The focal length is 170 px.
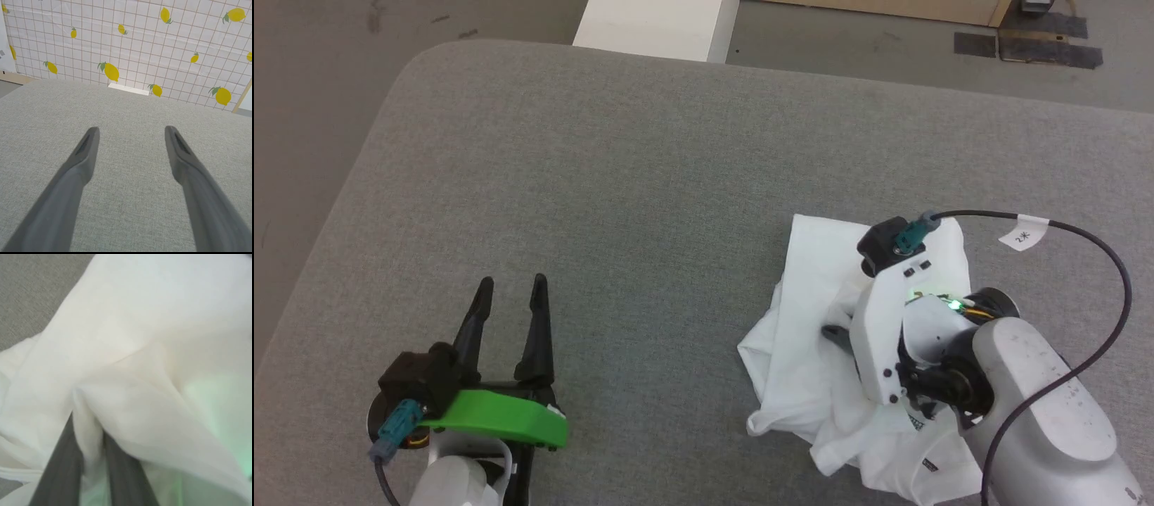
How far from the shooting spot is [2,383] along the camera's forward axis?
0.110 meters

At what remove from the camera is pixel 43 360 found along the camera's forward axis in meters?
0.110

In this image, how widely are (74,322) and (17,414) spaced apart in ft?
0.256

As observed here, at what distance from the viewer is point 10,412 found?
11.2cm

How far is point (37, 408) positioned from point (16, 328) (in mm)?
64

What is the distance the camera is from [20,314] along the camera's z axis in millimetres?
117

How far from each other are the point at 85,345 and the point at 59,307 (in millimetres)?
35

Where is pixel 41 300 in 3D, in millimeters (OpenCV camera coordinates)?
(-61, -59, 115)

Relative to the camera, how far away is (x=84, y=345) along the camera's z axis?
0.366 feet

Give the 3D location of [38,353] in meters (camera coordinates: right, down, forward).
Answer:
(-0.060, -0.019, 0.110)

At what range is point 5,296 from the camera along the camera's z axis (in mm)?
119

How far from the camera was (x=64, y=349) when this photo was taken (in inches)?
4.35

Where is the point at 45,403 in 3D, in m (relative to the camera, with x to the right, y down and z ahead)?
(-0.056, 0.016, 0.111)

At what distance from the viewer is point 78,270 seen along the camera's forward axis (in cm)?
11.3

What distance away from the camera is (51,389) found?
0.110 m

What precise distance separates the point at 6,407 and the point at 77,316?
0.084 m

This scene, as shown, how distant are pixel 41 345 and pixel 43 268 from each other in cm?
6.0
